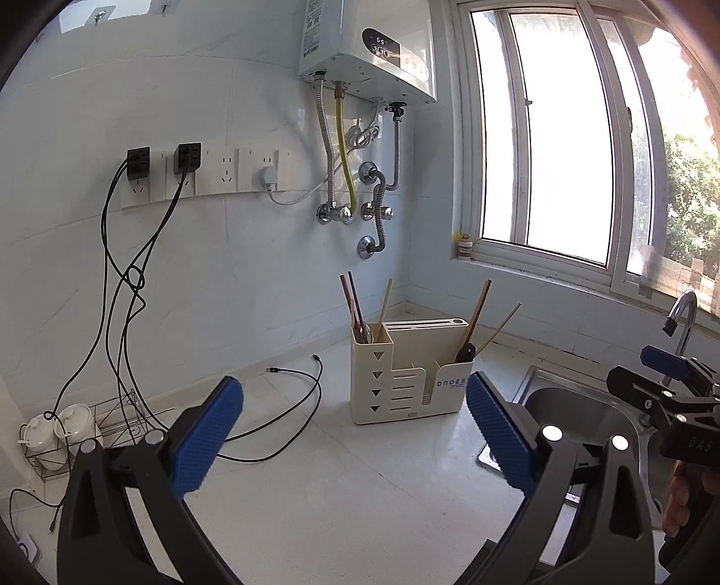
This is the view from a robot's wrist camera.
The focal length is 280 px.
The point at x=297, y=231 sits 59 centimeters from the camera.
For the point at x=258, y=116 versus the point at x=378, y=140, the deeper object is the point at x=378, y=140.
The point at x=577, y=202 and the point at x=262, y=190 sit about 85 centimeters from each other.
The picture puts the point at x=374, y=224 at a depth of 76 centimeters.
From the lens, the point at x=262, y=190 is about 49 centimeters away.
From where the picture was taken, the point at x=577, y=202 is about 59 centimeters away.
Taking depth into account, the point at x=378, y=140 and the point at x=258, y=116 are 36 centimeters apart.
